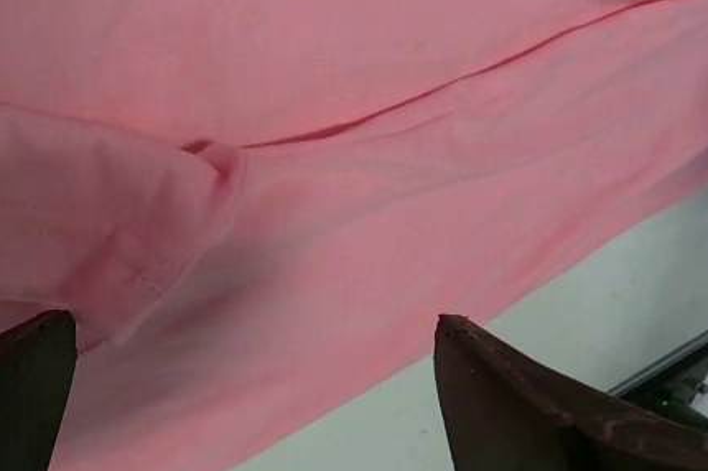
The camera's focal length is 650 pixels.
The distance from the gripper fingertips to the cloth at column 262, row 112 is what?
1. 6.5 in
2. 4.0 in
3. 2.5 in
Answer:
3
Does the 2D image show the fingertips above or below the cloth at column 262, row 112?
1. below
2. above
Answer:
1
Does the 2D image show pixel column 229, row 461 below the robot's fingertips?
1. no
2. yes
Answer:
2
